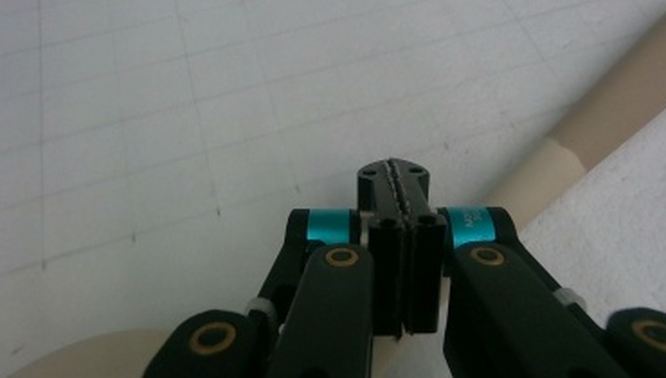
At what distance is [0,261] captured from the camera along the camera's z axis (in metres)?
0.110

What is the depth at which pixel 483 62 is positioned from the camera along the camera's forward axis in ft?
0.435

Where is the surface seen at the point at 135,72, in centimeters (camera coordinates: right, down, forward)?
(-6.6, -3.9, 13.4)

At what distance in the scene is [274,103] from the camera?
12.8 cm

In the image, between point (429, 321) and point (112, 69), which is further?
point (112, 69)

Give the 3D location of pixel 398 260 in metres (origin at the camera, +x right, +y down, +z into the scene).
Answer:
(0.012, 0.013, 0.072)

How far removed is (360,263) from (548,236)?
0.071 m

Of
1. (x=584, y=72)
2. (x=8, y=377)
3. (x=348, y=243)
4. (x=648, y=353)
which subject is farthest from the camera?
(x=584, y=72)

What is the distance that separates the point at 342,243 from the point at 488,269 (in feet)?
0.082

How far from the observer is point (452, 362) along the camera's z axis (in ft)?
0.237

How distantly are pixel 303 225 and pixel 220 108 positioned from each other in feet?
0.219

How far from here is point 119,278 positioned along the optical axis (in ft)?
0.352

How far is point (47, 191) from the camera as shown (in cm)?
11.8

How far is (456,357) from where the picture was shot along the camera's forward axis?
2.74 inches

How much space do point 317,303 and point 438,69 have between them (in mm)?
102

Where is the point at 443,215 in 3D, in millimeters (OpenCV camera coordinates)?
(22, 5, 76)

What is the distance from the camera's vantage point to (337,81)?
13.0 cm

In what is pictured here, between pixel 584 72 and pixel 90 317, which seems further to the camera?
pixel 584 72

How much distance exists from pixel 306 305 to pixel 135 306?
69 millimetres

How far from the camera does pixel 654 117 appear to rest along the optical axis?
0.122 metres

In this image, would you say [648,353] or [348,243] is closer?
[648,353]

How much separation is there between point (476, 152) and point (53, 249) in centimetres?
12.5

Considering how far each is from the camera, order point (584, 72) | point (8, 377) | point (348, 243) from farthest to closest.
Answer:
point (584, 72)
point (8, 377)
point (348, 243)
